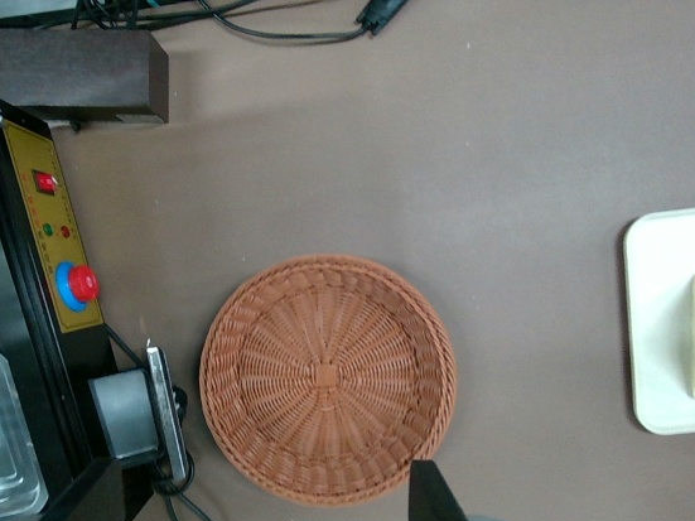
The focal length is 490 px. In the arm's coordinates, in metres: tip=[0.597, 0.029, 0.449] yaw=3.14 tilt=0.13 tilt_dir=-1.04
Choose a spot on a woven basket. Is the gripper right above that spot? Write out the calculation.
Woven basket: pixel (329, 375)
Going straight down, the gripper lands at: (318, 333)
Offset right in the picture: about 0.013 m
Offset up in the picture: about -0.052 m
Picture right, in the arm's axes = (cos(yaw), sin(yaw)) = (cos(3.14), sin(3.14)) = (-1.000, 0.002)
Picture up, in the arm's axes = (-sin(yaw), cos(yaw)) = (-0.002, -1.000)
Move = offset right * picture right + offset up * picture up = 0.013 * (-1.000, 0.002) + (-0.052) * (-0.002, -1.000) = (-0.013, 0.052) m
Goal = tip + move = (0.597, 0.029) + (-0.013, 0.052) = (0.584, 0.081) m
Length of the move = sqrt((-0.013)^2 + 0.052^2) = 0.054 m
Lined up (within 0.02 m)? 0.054 >= 0.02, so no
